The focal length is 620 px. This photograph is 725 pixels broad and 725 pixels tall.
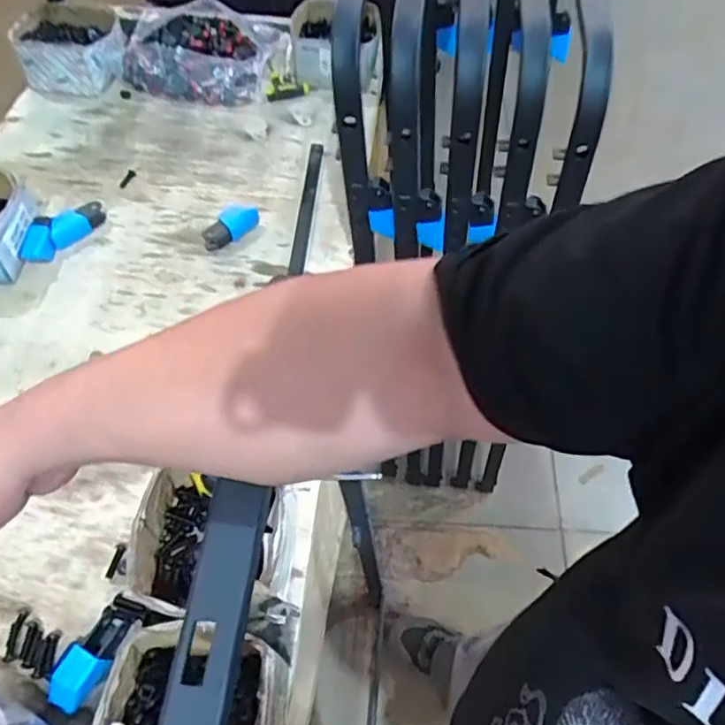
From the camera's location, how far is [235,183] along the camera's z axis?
107.5cm

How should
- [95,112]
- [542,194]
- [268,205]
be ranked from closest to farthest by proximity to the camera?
[542,194] < [268,205] < [95,112]

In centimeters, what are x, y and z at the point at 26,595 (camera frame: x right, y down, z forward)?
(-34.1, 23.7, 64.0)

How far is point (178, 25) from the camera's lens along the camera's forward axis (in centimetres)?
141.6

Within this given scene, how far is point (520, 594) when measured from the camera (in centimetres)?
139.9

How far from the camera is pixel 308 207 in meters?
1.051

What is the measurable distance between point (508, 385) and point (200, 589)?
19.2cm

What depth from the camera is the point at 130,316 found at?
87.1 centimetres

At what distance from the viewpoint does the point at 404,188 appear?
793 mm

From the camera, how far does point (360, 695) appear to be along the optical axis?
126.6 cm

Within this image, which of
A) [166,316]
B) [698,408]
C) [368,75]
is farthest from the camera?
[368,75]

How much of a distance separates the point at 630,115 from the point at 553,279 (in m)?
0.225

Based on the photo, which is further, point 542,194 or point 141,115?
point 141,115

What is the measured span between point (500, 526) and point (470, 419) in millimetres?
1226

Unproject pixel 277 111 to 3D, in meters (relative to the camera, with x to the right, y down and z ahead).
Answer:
(-0.171, -0.504, 1.255)

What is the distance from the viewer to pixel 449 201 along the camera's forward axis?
0.810m

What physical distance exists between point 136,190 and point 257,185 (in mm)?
205

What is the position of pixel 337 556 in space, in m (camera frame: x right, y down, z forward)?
(-0.056, 0.436, 1.390)

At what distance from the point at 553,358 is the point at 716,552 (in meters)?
0.096

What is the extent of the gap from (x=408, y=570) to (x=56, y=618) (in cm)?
91.6

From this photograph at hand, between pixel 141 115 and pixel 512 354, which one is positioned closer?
pixel 512 354

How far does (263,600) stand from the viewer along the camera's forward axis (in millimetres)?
524

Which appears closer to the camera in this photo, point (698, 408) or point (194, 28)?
point (698, 408)
